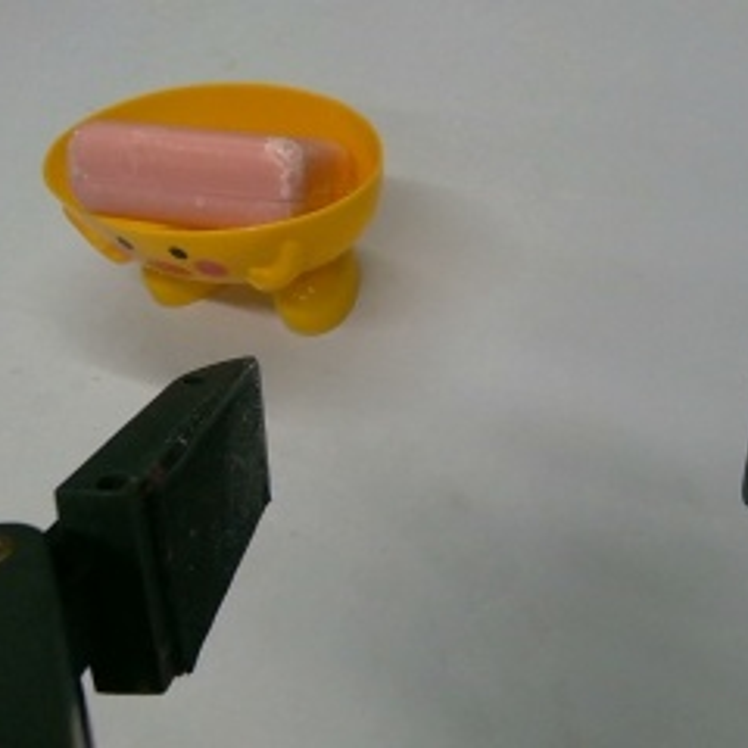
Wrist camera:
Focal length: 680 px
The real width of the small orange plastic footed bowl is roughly 8.3cm.
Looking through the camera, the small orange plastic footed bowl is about 23.6cm away.
